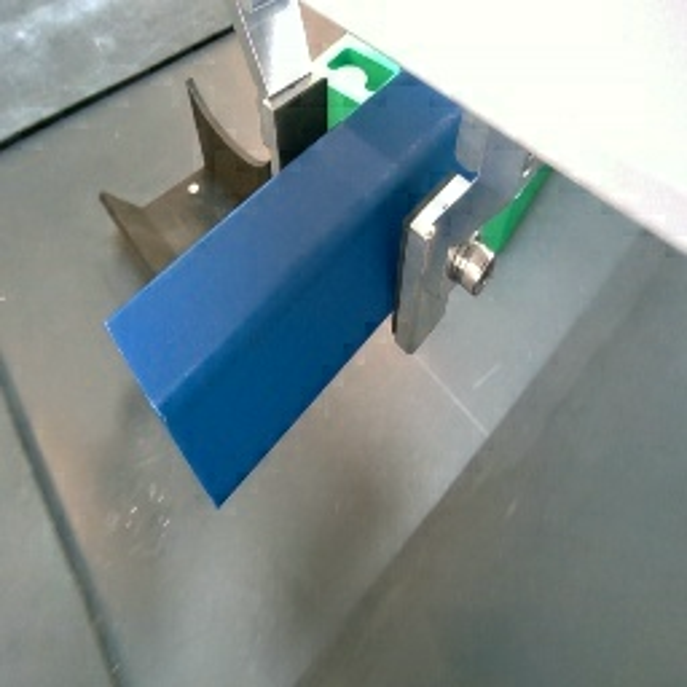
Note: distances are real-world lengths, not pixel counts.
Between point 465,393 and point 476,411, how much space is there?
1.3 centimetres

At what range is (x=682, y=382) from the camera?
0.226m

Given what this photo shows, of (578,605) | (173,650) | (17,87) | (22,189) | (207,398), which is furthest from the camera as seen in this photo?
(17,87)

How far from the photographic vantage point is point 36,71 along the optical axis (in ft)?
1.476

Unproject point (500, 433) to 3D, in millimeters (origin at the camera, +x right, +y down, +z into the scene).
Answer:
(112, 46, 284)

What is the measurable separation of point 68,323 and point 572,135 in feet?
1.254

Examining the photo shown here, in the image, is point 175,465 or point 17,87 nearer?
point 175,465

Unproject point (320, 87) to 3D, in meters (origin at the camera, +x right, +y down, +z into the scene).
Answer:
(-0.005, -0.064, 0.139)

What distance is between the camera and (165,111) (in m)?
0.473

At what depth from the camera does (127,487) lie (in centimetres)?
28.2

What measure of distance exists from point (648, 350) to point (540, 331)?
84mm

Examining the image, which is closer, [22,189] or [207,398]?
[207,398]

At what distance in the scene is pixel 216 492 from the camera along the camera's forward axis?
0.368ft

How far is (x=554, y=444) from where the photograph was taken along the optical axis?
0.810ft

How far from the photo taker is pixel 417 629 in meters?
0.206

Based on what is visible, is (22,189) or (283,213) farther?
(22,189)

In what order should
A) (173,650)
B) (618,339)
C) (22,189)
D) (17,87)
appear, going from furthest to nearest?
(17,87), (22,189), (618,339), (173,650)

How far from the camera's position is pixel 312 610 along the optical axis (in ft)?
0.817

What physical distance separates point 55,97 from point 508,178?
53.1 centimetres

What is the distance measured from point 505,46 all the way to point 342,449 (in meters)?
0.248

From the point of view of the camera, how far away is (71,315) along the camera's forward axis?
347 mm

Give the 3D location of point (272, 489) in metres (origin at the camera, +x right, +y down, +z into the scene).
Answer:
(-0.043, 0.074, 0.282)

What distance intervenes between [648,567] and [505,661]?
64 mm
